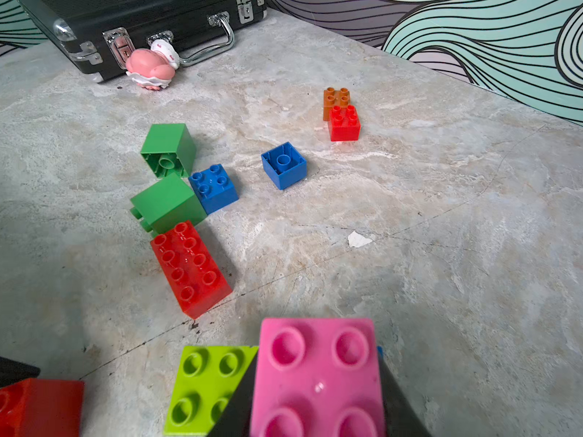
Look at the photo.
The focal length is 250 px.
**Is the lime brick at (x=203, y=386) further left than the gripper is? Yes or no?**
Yes.

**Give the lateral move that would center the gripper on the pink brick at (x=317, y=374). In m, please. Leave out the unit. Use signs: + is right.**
+0.001

